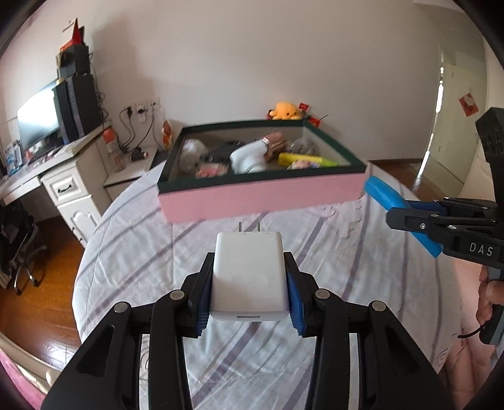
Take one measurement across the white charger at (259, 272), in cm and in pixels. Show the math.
Real size: about 3.8 cm
Endpoints: (213, 272), (285, 272)
Size in the image = 285 - 213 = 72 px
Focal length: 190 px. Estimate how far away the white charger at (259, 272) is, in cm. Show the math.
Distance = focal length * real size / size in the image = 190 * 3.8 / 72 = 10.0 cm
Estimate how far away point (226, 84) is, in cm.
108.6
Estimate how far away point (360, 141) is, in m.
1.618
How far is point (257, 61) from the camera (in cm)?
102.0
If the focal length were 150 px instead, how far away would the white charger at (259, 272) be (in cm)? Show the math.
Distance = focal length * real size / size in the image = 150 * 3.8 / 72 = 7.9 cm
